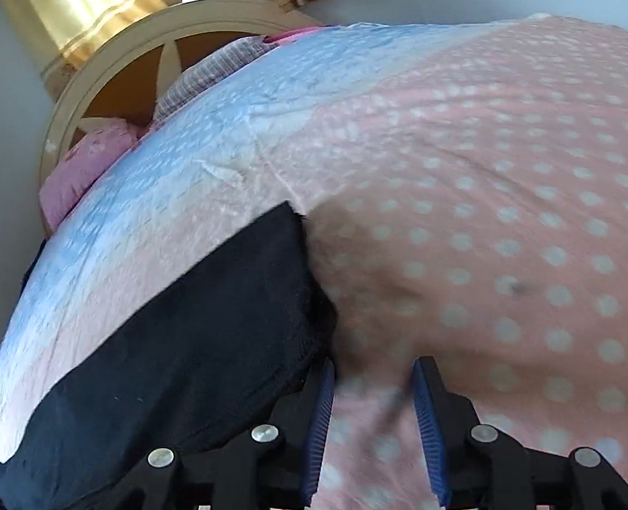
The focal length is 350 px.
Q: What distance separates the point at (240,64) from the point at (263,226) (cm)?
A: roughly 132.5cm
Q: Identify whichever of the point at (127,83) and the point at (215,96) lies farther from the camera.
A: The point at (127,83).
Q: Camera distance of the point at (263,226) (cm)?
A: The point at (263,226) sits about 23.3cm away.
Q: Is the point at (309,452) nearer to the point the photo was taken from than the point at (240,64)? Reply YES or NO.
A: YES
Q: Is the camera more than 6cm away from the point at (370,347)? Reply YES or NO.
A: YES
